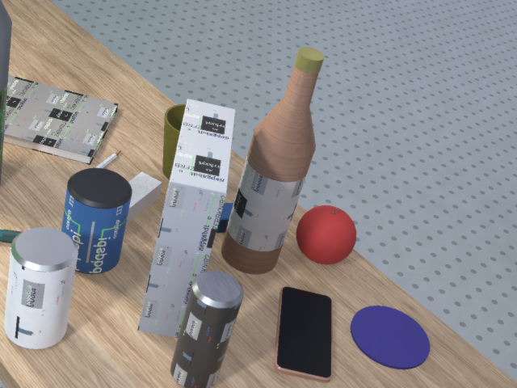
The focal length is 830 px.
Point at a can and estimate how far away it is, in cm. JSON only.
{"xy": [206, 329], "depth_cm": 83.0}
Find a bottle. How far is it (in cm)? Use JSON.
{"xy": [274, 174], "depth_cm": 96.8}
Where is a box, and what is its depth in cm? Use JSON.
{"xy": [188, 214], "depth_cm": 83.8}
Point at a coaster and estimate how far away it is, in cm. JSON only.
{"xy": [389, 337], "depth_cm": 102.3}
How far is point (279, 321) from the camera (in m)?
0.994
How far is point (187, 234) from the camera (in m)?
0.853
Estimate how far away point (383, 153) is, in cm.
298.9
